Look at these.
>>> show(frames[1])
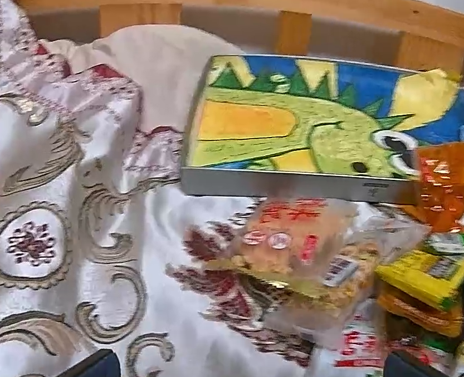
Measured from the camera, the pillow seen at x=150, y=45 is 54 cm away.
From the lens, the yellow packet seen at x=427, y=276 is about 26 cm away.
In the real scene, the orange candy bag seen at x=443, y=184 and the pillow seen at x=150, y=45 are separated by 41 cm, point to point.
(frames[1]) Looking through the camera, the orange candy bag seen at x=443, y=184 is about 35 cm away.
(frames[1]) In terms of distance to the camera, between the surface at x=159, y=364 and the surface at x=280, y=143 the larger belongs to the surface at x=280, y=143.
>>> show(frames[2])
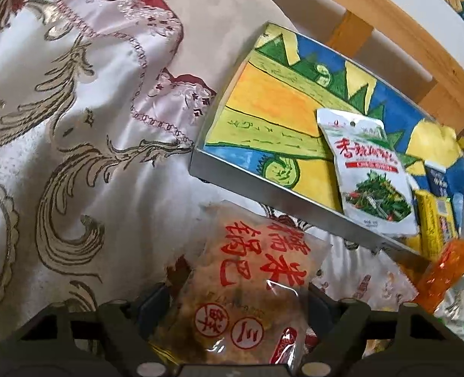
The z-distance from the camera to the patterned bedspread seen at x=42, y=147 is 13 cm.
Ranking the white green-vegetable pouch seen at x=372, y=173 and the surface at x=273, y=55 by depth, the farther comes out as the surface at x=273, y=55.
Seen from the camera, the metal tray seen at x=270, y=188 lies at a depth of 21 cm.
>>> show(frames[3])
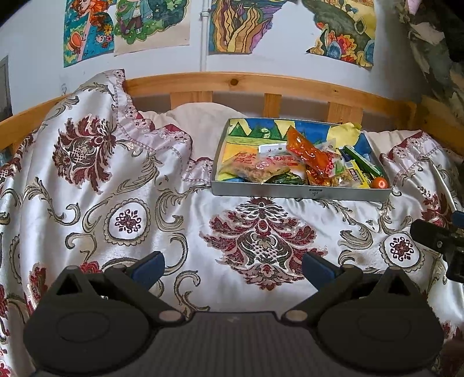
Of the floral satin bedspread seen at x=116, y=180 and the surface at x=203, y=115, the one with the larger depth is the surface at x=203, y=115.
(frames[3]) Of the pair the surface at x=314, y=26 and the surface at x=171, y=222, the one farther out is the surface at x=314, y=26.
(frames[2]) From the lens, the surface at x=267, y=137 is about 27 cm away.
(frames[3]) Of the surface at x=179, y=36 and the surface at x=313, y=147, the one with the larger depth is the surface at x=179, y=36.
